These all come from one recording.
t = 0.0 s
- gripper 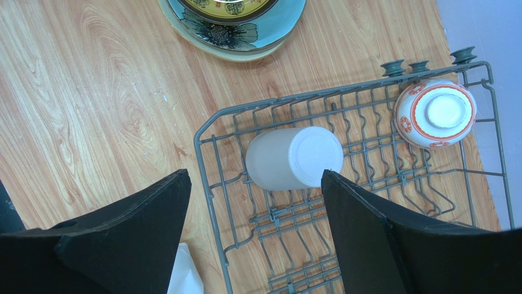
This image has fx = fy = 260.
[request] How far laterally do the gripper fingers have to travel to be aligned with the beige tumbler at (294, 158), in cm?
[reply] Just about 3.6 cm to the right.
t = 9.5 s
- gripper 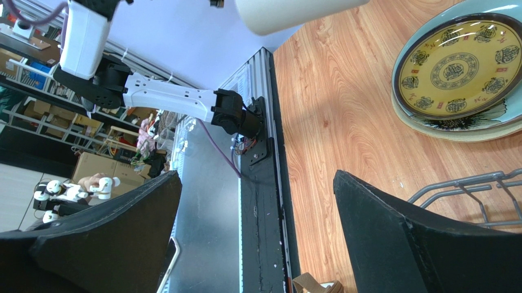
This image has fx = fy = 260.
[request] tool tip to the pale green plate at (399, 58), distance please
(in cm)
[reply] Something like 38.4 cm.
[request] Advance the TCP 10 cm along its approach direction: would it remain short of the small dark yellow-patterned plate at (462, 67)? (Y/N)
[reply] Y
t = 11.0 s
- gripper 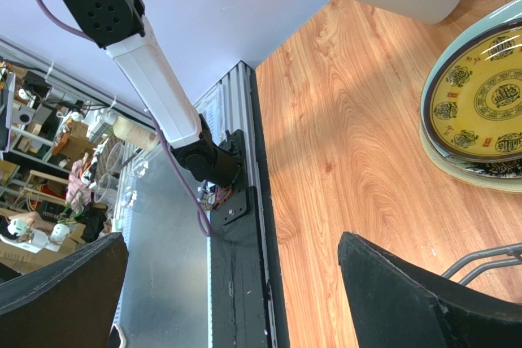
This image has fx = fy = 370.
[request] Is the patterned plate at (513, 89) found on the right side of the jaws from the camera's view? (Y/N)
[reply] Y
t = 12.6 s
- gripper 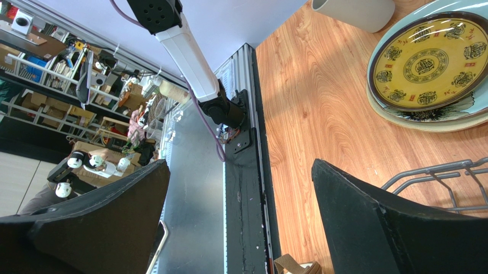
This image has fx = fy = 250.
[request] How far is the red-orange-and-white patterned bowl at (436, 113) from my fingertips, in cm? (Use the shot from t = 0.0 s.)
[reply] 34.0 cm in a straight line.
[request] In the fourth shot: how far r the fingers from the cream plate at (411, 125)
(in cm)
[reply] Around 31.2 cm to the cream plate at (411, 125).
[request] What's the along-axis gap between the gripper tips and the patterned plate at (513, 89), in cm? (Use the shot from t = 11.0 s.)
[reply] 22.9 cm.
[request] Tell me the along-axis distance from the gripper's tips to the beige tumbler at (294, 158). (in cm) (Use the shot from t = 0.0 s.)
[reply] 6.9 cm in the pointing direction.
